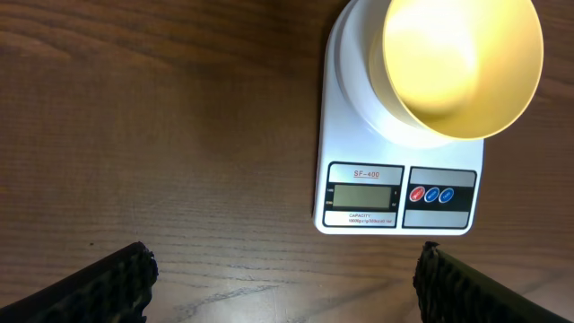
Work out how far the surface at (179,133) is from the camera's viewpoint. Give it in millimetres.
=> Roughly 235 millimetres.
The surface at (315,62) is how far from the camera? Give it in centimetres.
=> Looks like 25.4 centimetres.
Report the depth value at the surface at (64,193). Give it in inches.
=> Looks like 8.7 inches.
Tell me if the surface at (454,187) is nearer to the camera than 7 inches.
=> No
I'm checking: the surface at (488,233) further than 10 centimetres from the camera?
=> Yes
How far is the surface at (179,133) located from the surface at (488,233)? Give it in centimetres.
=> About 30.9 centimetres, straight-line.
